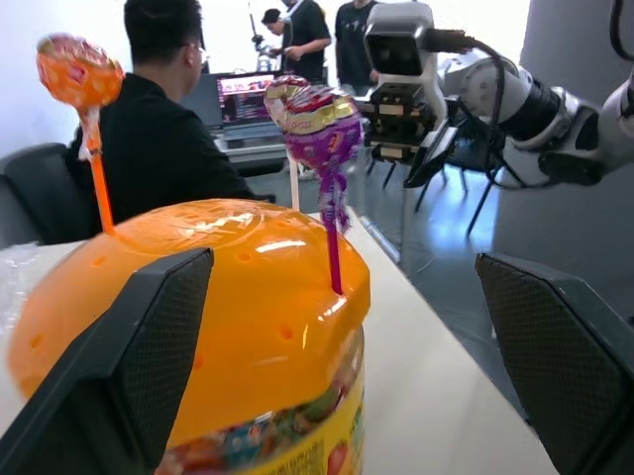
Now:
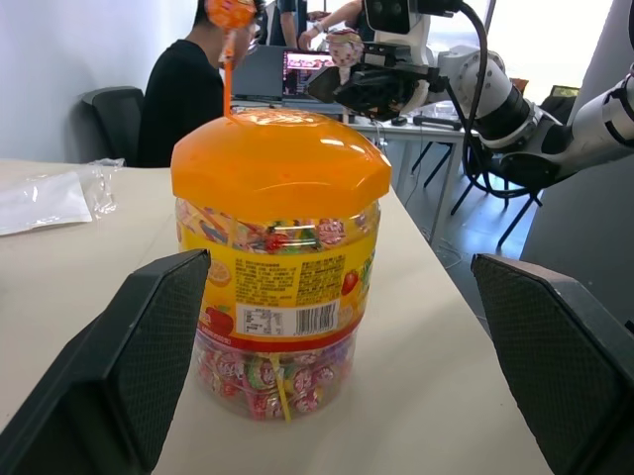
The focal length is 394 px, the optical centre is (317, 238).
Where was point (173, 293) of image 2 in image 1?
on the gripper
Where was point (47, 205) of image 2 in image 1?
out of view
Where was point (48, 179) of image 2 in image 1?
out of view
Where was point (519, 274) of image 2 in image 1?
on the gripper
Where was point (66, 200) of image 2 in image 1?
out of view
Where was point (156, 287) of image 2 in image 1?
on the gripper
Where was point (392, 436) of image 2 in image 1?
out of view
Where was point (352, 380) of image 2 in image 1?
out of view
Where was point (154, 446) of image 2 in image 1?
on the gripper
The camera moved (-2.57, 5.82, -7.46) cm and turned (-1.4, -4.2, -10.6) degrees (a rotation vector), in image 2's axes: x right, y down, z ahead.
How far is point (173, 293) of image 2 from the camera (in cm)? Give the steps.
Match in image 1: it moves with the camera, so can't triangulate
Depth ≈ 7.6 cm
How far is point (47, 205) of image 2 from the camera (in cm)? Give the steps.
Match in image 1: out of view, so can't triangulate
Depth ≈ 55.0 cm
